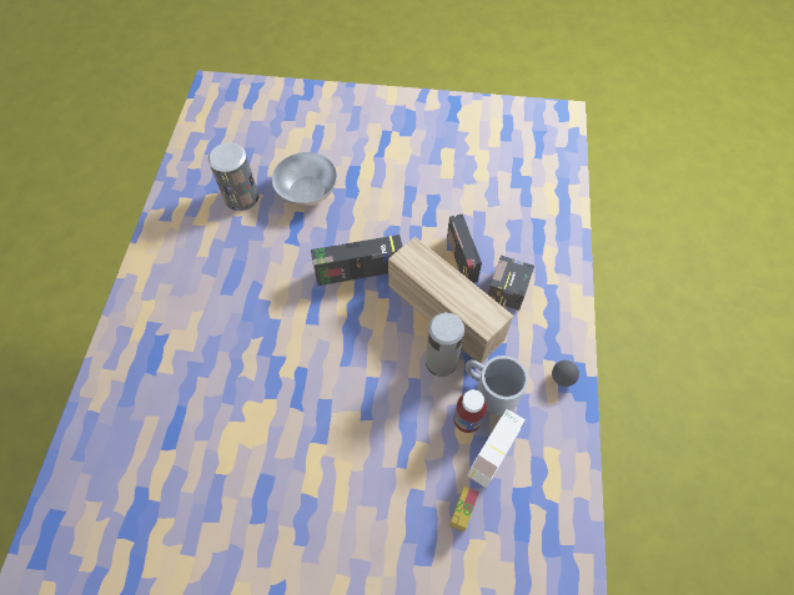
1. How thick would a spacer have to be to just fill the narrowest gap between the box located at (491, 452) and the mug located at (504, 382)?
Approx. 0.7 cm.
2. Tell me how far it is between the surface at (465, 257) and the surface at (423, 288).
Approx. 10.9 cm.
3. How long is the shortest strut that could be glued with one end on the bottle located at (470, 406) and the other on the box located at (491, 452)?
Approx. 2.2 cm.
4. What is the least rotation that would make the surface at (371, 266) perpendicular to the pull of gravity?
Approx. 90 deg.
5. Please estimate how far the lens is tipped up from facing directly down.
Approx. 29 deg.
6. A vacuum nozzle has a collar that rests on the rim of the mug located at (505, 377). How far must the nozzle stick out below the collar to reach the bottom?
Approx. 7.3 cm.
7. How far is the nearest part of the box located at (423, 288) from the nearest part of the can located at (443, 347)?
Approx. 1.5 cm.
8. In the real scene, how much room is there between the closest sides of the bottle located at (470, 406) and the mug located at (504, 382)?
Approx. 0.8 cm.
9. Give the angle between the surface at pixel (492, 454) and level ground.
Approx. 0 deg.
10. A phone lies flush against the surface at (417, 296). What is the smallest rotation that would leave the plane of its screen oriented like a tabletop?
Approx. 90 deg.
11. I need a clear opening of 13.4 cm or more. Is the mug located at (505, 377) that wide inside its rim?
No.
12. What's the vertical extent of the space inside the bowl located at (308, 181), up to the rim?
Approx. 4.0 cm.
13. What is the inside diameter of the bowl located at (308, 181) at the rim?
Approx. 12.0 cm.
